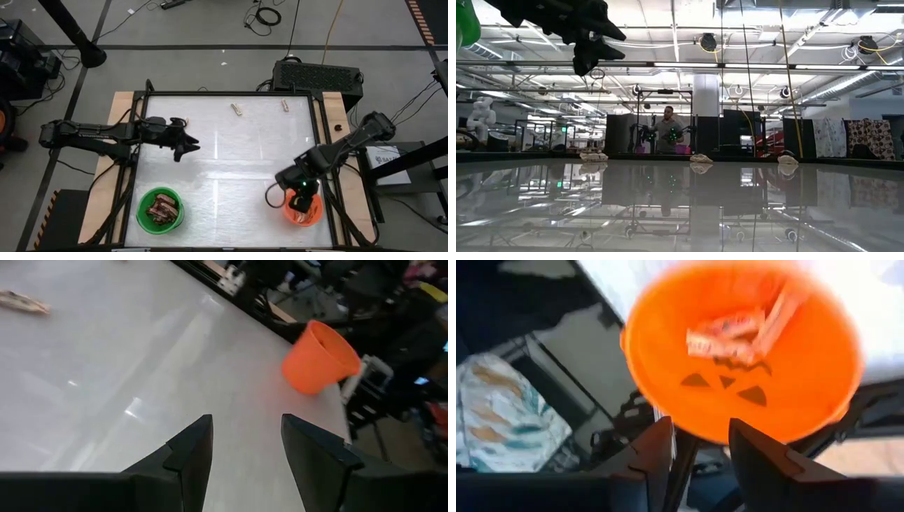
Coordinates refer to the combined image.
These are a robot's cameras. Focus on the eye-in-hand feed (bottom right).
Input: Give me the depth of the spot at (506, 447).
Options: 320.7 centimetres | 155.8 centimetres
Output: 155.8 centimetres
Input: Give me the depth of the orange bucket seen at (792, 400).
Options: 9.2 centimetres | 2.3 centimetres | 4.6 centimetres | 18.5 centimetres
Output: 18.5 centimetres
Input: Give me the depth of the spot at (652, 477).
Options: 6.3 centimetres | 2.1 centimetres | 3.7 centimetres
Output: 6.3 centimetres
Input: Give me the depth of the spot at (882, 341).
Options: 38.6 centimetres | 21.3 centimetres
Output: 21.3 centimetres
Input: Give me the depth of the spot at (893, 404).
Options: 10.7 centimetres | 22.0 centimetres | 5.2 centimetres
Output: 22.0 centimetres
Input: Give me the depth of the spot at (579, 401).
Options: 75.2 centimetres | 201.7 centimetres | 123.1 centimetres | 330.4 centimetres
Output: 201.7 centimetres
